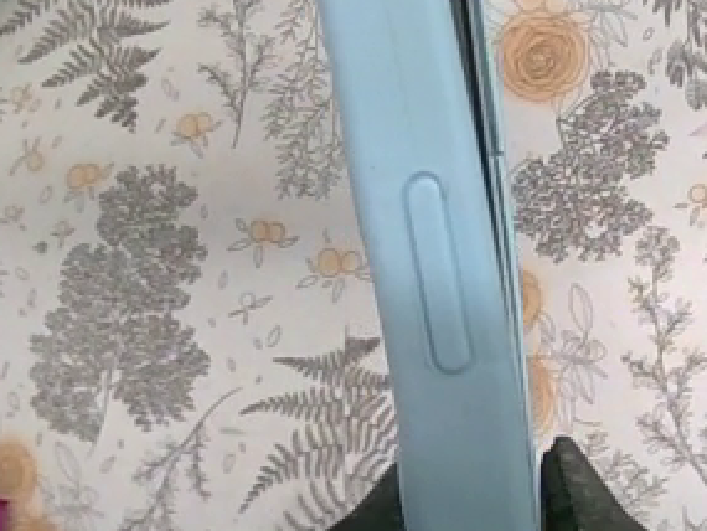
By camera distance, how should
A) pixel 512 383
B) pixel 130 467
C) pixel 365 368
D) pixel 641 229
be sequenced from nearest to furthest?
pixel 512 383 → pixel 641 229 → pixel 365 368 → pixel 130 467

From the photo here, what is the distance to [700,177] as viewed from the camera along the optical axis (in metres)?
0.388

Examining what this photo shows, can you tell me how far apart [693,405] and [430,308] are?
0.320 metres

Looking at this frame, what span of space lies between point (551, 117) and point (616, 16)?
51mm

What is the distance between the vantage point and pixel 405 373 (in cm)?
9.2

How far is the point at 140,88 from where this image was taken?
0.477 meters

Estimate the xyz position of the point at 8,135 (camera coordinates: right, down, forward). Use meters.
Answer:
(-0.162, -0.061, 0.496)

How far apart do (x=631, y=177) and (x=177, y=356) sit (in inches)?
8.56

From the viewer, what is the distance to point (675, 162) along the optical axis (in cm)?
39.3

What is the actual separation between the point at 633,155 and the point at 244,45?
185mm

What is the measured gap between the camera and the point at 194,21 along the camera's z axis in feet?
1.548

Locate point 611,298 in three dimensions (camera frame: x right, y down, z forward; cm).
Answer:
(10.8, 1.4, 39.4)

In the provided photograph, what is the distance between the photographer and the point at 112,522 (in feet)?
1.490

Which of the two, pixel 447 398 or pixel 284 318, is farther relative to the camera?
pixel 284 318

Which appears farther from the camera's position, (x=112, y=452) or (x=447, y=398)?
(x=112, y=452)

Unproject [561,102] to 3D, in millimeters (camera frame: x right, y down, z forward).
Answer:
(89, -70, 411)

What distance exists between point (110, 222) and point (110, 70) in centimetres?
7.2

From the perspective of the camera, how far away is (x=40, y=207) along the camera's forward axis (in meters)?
0.486

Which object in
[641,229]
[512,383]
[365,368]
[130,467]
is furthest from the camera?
[130,467]

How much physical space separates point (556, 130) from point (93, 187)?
21.8 cm

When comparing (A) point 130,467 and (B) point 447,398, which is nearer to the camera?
(B) point 447,398

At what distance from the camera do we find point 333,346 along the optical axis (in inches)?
16.96

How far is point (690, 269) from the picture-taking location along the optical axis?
0.385m
